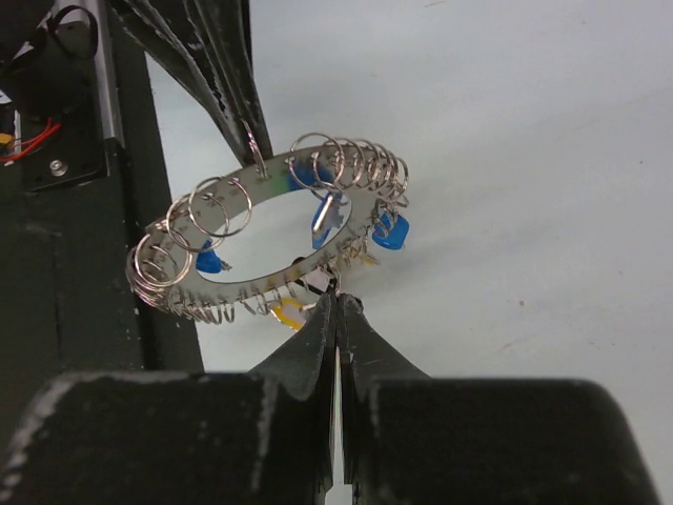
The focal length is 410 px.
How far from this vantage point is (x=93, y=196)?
358 mm

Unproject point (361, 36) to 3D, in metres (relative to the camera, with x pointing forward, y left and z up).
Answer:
(0.426, -0.021, 0.228)

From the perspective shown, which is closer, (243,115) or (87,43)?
(243,115)

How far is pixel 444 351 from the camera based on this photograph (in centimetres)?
31.0

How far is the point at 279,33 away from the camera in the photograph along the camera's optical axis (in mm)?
430

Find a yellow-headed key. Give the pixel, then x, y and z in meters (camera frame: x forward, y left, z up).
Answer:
(286, 311), at (0.309, 0.041, -0.043)

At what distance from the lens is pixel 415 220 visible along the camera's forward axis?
349mm

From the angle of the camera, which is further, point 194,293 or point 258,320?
point 258,320

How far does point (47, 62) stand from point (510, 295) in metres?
0.43

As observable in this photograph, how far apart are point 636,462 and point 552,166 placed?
38.5 centimetres

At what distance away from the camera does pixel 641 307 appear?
0.32 metres

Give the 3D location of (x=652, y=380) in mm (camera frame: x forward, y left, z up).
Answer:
(298, -228, -92)

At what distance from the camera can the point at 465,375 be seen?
303 millimetres

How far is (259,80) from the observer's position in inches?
16.07

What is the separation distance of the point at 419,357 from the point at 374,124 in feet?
0.71

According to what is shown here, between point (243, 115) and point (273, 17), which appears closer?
point (243, 115)

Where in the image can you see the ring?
(227,288)

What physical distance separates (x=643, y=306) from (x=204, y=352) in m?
0.34

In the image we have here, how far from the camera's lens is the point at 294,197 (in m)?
0.36
